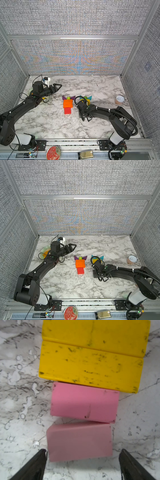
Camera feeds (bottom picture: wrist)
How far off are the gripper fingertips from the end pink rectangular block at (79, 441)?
2.4 centimeters
